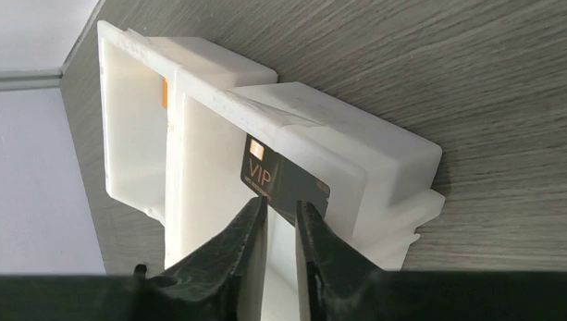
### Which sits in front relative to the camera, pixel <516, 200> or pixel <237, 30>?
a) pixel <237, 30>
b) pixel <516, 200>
b

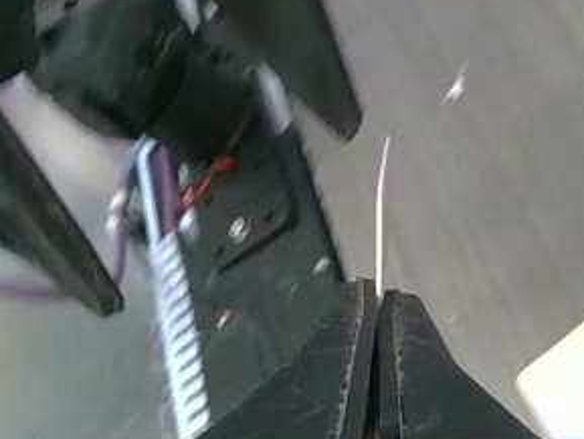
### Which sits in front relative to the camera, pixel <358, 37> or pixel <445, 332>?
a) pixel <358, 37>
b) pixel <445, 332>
b

